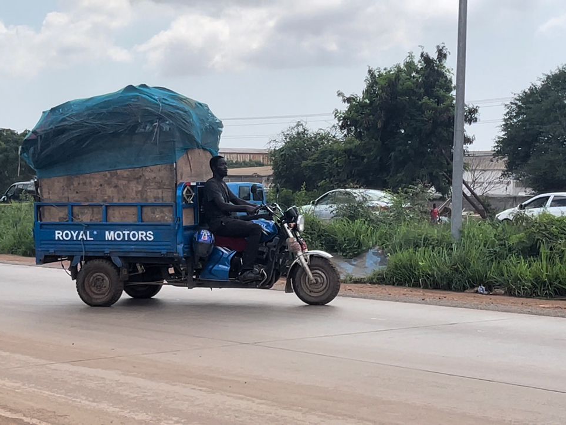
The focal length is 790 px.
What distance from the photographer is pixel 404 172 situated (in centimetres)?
3153

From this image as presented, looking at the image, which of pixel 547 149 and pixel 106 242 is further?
pixel 547 149

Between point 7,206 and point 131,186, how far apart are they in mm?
19956

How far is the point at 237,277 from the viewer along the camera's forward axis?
435 inches

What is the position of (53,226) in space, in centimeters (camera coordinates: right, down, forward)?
(-332, 21, 1143)

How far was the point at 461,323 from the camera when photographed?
1025 cm

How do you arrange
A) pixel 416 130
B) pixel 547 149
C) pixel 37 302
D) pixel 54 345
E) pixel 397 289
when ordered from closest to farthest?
pixel 54 345 → pixel 37 302 → pixel 397 289 → pixel 416 130 → pixel 547 149

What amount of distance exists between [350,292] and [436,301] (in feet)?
5.58

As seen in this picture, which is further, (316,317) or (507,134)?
(507,134)

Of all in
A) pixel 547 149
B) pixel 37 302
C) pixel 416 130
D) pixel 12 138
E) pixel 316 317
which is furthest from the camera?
pixel 12 138

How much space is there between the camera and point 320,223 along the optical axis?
18038 mm

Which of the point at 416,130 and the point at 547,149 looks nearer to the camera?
the point at 416,130

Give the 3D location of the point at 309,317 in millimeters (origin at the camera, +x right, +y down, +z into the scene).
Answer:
(349, 1386, 10487)

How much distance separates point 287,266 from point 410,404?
512 cm

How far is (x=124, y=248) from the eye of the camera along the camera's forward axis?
1115cm

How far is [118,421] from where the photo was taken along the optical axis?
19.1ft

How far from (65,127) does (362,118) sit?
22030mm

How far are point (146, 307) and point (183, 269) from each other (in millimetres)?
897

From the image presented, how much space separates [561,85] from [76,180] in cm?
3264

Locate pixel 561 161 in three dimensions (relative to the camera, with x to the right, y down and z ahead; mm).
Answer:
(13036, -2402, 37155)

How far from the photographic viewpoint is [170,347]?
8500 mm

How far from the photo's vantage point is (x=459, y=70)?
52.7 feet

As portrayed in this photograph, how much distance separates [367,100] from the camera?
32556 mm
